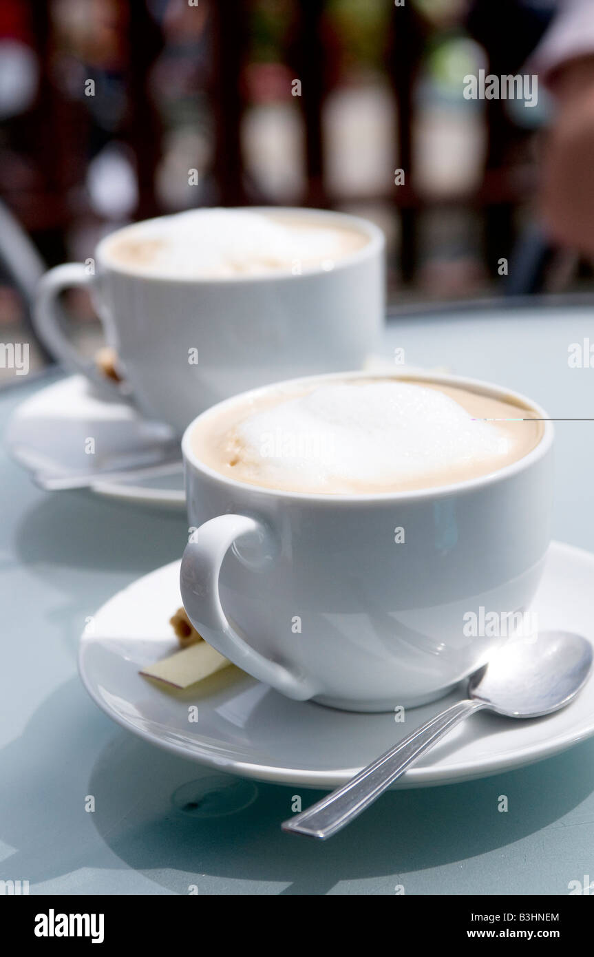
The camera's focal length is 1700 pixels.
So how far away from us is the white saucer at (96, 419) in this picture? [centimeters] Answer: 69.3 cm
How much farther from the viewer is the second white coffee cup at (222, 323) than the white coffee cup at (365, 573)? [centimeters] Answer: 18.6 cm
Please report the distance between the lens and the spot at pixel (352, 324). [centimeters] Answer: 63.3 cm
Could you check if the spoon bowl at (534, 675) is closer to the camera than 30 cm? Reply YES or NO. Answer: NO
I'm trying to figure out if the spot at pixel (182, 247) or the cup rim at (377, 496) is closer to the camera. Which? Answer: the cup rim at (377, 496)
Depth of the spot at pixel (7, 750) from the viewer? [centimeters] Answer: 47.0 cm
